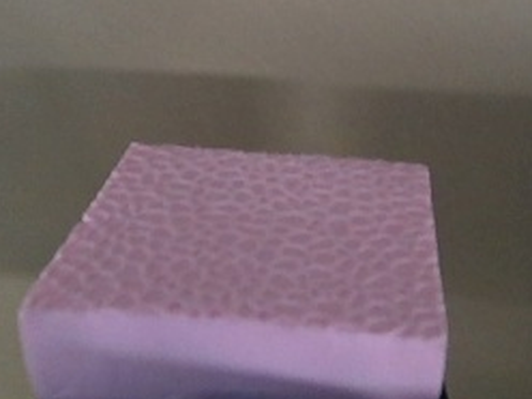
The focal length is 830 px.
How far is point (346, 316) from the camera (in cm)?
11.4
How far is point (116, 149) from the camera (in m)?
0.243
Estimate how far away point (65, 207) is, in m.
0.251
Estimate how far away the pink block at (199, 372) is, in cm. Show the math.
True size: about 5.9 cm
Edges: (31, 372), (442, 372)
Size in the image = 442 - 31 = 411 px
Depth = focal length * true size / size in the image = 830 * 5.9 / 411 = 11.9 cm
